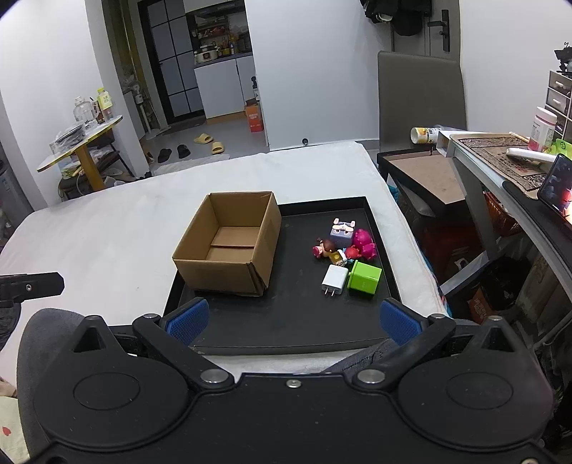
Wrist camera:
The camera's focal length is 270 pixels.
- the spot at 441,271 range from camera: 80.6 cm.
- the spot at 402,164 → the spot at 428,306 length: 55.6 cm.
- farther from viewpoint the spot at 428,306 vs the spot at 488,162: The spot at 428,306.
- the spot at 144,58 to the spot at 302,422 depth separation: 247.1 cm.
- camera range gap the spot at 114,162 over the spot at 402,164: 82.0 cm.
